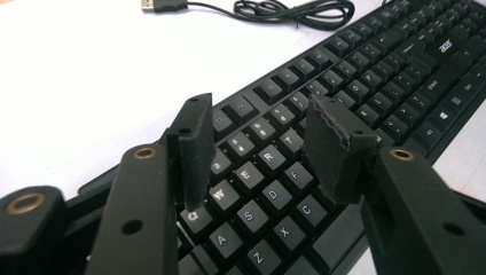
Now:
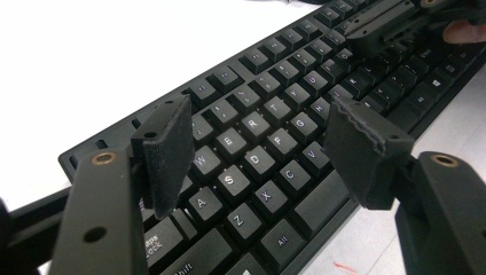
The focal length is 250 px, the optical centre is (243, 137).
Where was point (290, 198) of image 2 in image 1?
[307, 234]
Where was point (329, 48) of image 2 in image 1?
[340, 79]
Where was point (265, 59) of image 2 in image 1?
[279, 89]
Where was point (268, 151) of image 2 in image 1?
[285, 185]
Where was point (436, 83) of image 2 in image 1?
[443, 115]
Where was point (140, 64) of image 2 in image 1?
[154, 90]
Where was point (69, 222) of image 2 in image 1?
on the gripper
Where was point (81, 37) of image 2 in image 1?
[96, 61]
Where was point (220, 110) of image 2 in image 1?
[237, 143]
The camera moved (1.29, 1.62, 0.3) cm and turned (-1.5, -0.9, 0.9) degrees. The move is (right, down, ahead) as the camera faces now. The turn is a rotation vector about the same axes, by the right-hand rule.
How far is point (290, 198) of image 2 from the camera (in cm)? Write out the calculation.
Same point in image 1: (307, 234)
Lens distortion: small
With the camera's turn undone = (307, 234) rotated by (1.5, 0.9, -0.9) degrees = (312, 226)
Disparity in y = 226 − 198 = 28 px
Pixels from centre = 226 − 137 = 89 px
Depth = (focal length × move down − pixels from centre × move ahead) ÷ disparity = (250 × 1.62 − 89 × 0.3) ÷ 28 = (405 − 26.7) ÷ 28 = 378.3 ÷ 28 = 13.5 cm
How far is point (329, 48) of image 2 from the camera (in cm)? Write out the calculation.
Same point in image 1: (340, 79)
Lens distortion: small
With the camera's turn undone = (340, 79) rotated by (1.5, 0.9, -0.9) degrees = (344, 70)
Disparity in y = 70 − 48 = 22 px
Pixels from centre = 70 − 137 = -67 px
Depth = (focal length × move down − pixels from centre × move ahead) ÷ disparity = (250 × 1.62 − (-67) × 0.3) ÷ 22 = (405 − (-20.1)) ÷ 22 = 425.1 ÷ 22 = 19.3 cm
